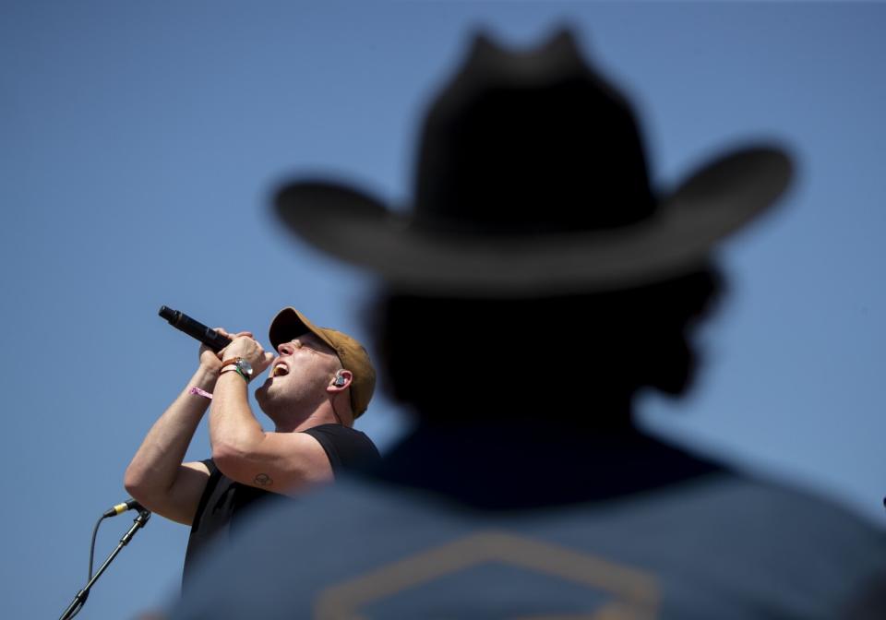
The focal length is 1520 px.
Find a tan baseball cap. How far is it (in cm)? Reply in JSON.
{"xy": [341, 347], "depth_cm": 310.5}
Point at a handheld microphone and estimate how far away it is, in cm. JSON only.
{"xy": [195, 328], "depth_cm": 318.2}
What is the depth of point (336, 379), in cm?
306.4
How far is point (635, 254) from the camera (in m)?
1.64
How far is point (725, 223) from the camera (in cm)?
166.2
